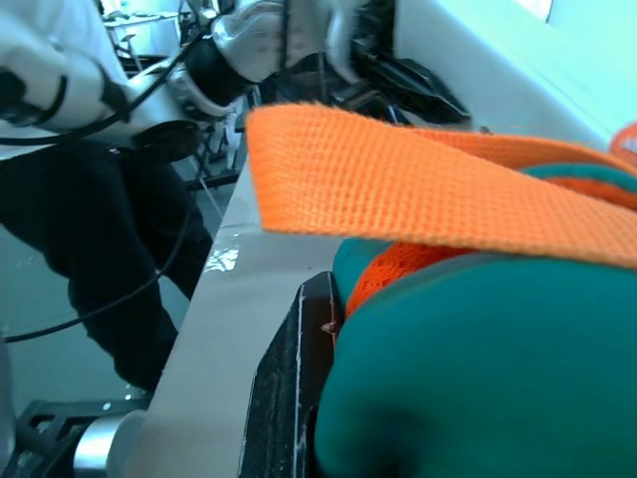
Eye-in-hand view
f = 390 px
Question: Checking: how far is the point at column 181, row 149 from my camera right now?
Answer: about 36.6 cm

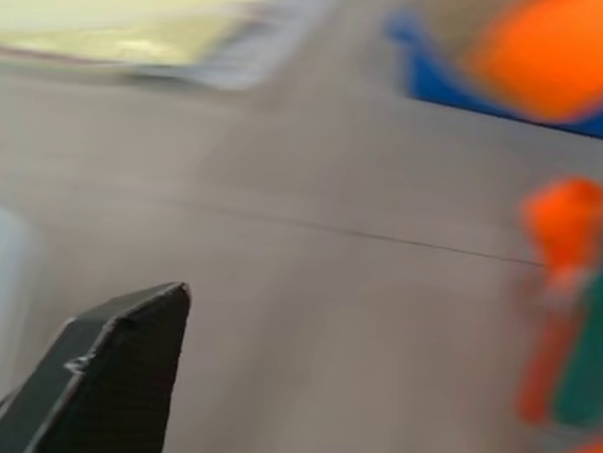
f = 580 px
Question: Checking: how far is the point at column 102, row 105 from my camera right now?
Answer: about 28.9 cm

